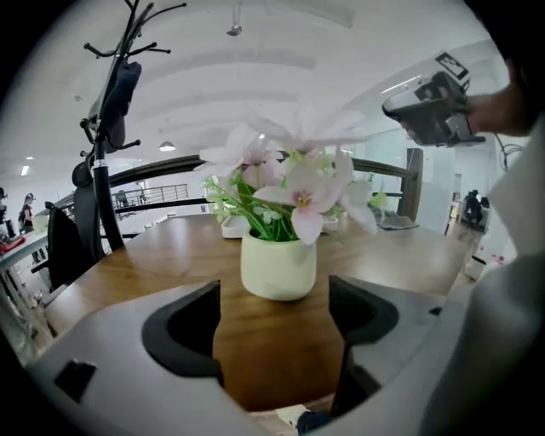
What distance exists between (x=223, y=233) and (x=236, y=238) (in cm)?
3.4

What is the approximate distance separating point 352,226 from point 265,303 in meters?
0.354

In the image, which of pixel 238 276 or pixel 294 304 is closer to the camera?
pixel 294 304

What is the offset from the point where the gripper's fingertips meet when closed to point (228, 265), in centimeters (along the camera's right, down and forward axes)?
(-8.9, 3.2, 10.4)

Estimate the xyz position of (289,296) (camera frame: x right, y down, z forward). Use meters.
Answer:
(0.018, 0.095, 0.138)

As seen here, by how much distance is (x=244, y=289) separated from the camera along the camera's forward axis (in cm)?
16.3

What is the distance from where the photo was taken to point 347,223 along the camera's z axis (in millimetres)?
390

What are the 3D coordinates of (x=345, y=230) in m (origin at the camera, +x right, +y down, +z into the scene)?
(0.206, 0.038, 0.344)

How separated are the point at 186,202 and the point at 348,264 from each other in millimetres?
767

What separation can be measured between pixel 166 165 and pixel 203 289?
0.750 metres

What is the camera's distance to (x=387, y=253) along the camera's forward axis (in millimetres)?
216

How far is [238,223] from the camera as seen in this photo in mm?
366

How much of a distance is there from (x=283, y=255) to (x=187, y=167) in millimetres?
688

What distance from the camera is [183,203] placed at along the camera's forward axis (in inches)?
24.58

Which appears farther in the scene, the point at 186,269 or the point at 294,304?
the point at 186,269

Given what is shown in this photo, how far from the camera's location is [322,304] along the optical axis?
0.133 m

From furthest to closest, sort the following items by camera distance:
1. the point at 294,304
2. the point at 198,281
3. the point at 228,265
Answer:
1. the point at 228,265
2. the point at 198,281
3. the point at 294,304

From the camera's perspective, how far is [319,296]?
145mm

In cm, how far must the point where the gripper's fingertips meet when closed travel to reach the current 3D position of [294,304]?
6.2

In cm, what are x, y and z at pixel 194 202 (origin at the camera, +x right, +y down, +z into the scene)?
(-43.4, -8.2, 63.4)

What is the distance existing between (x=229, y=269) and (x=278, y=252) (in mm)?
120

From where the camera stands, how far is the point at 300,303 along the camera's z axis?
0.454 ft

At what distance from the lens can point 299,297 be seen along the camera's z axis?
0.467ft

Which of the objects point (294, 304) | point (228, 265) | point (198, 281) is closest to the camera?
point (294, 304)
